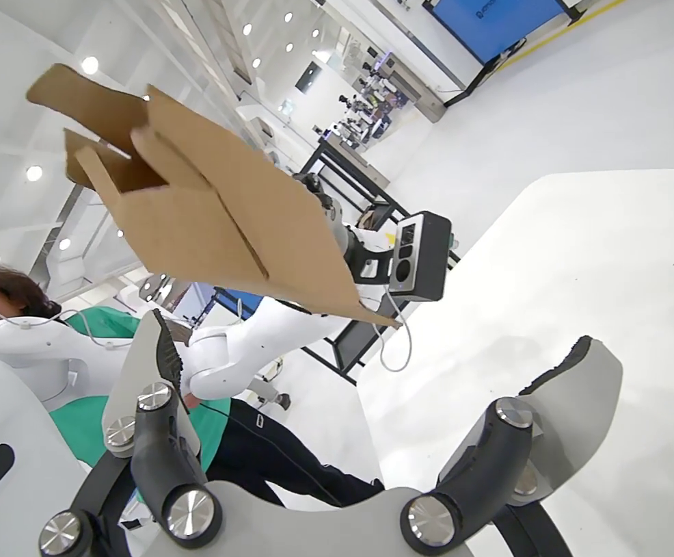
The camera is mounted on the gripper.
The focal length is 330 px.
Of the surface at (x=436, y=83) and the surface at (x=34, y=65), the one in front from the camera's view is the surface at (x=34, y=65).
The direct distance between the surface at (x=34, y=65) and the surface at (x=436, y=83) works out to 4.25 m.
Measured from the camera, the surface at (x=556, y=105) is 2.18 m away.
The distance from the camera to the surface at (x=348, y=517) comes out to 0.06 m.
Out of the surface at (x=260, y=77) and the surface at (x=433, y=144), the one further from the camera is the surface at (x=260, y=77).
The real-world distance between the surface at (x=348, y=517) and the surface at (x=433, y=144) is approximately 4.44 m.
